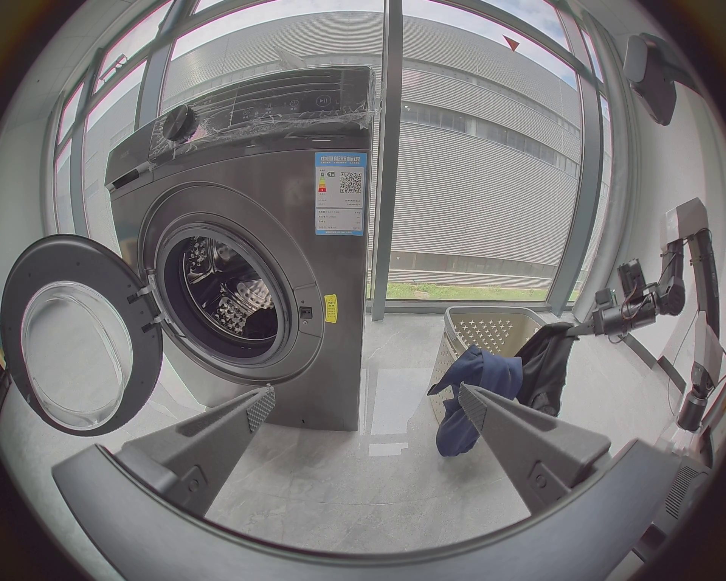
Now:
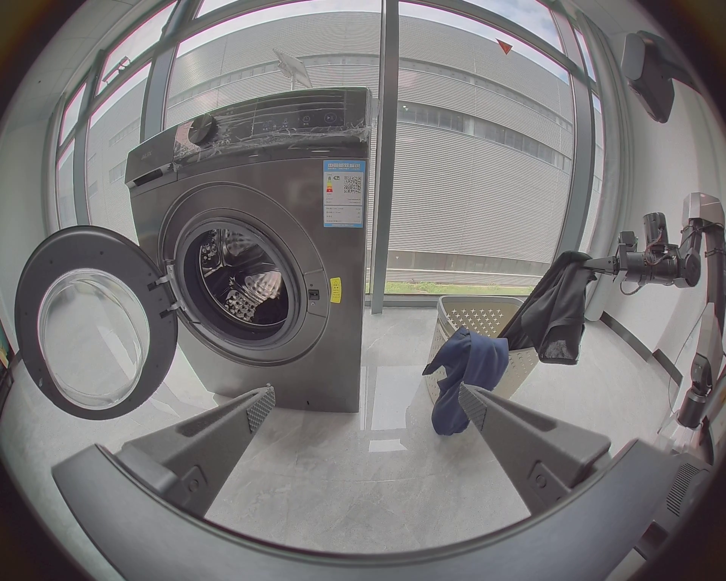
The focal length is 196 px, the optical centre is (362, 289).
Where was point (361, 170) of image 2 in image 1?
[361, 165]
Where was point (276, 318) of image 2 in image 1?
[268, 332]
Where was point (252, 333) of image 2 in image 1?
[242, 348]
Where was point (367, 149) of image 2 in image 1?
[369, 143]
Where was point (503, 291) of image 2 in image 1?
[504, 292]
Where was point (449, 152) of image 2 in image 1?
[454, 151]
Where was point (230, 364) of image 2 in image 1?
[219, 380]
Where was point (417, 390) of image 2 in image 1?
[419, 403]
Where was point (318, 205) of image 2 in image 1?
[309, 208]
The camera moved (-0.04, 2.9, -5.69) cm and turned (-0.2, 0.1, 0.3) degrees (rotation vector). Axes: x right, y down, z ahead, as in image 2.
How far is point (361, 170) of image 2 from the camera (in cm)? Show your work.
Same point in image 1: (361, 165)
Lens distortion: too large to triangulate
Depth: about 28.4 cm
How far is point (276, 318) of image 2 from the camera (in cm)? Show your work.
Same point in image 1: (268, 332)
Lens distortion: too large to triangulate
Depth: about 51.1 cm
